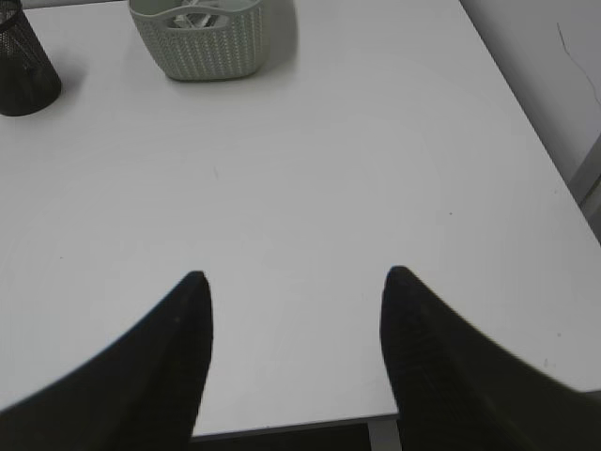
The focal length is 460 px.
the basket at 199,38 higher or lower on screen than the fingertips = higher
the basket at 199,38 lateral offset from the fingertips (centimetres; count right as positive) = -9.3
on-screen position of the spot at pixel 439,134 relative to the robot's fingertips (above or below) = above
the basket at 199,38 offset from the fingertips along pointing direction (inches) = 16.0
